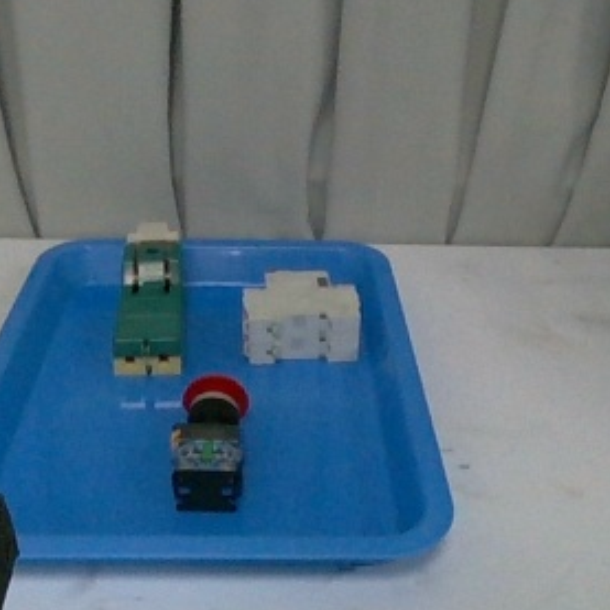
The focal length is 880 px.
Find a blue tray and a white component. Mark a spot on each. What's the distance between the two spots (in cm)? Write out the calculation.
Blue tray: at (58, 432), depth: about 52.9 cm
White component: at (302, 316), depth: about 58.0 cm
Difference across the image: about 16.5 cm
Depth difference = 58.0 - 52.9 = 5.1 cm
Straight-line distance = sqrt(difference across the image^2 + depth difference^2) = sqrt(16.5^2 + 5.1^2) = 17.3 cm
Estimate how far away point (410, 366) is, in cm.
53.7
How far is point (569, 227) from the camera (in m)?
0.718
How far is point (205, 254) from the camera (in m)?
0.682
